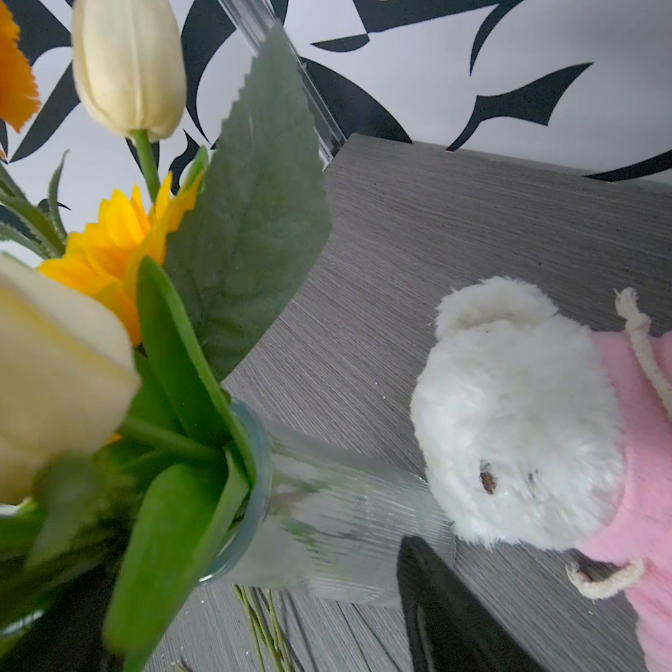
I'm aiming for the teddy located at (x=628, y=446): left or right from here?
right
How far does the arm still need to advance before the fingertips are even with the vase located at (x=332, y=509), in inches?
2.1
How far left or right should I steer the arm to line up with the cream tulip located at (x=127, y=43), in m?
0.045 to the left
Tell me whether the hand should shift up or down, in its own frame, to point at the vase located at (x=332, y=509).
down
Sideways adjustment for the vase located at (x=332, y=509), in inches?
0.8 to the right
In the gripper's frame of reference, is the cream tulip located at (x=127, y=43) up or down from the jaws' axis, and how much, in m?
0.110 up
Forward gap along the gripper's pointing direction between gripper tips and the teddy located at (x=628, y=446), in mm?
58
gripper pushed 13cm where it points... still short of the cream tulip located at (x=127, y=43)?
no
